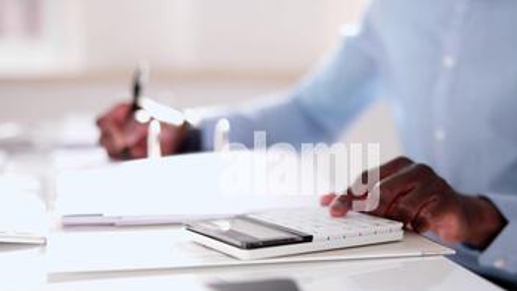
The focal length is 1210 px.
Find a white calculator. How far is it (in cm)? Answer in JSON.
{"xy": [291, 232], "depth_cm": 90.1}
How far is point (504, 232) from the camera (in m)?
1.081
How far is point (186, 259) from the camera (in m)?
0.873
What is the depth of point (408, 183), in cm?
96.3
